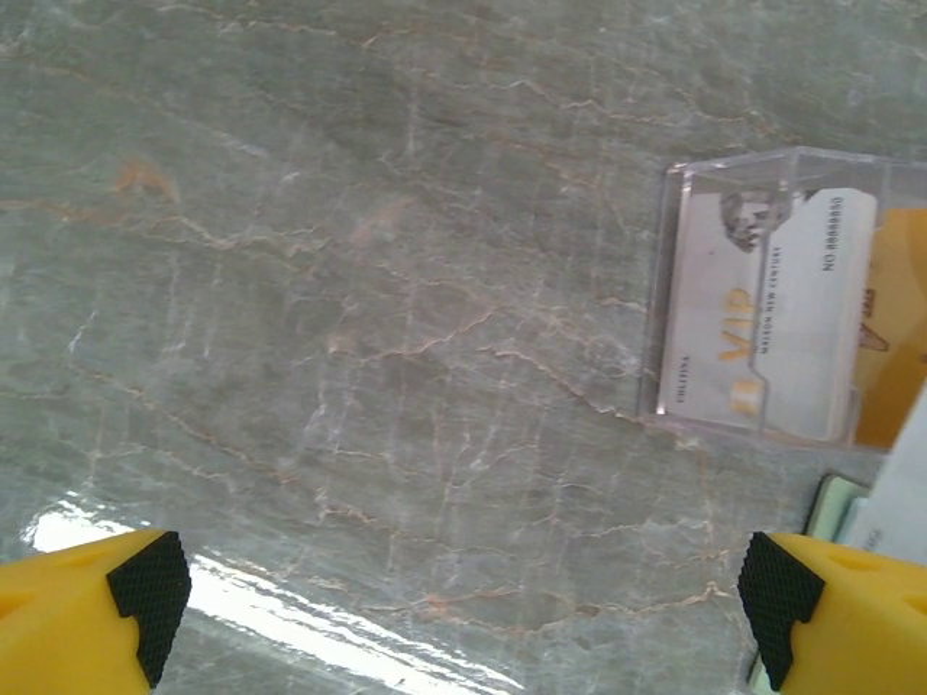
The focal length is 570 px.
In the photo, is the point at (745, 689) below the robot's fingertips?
Yes.
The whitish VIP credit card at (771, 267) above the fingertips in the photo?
Yes.
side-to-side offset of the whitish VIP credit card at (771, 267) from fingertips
Roughly 0.109 meters to the right.
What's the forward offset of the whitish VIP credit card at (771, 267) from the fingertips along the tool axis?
Around 0.126 meters forward.
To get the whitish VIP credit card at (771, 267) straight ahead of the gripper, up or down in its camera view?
Up, in the image.
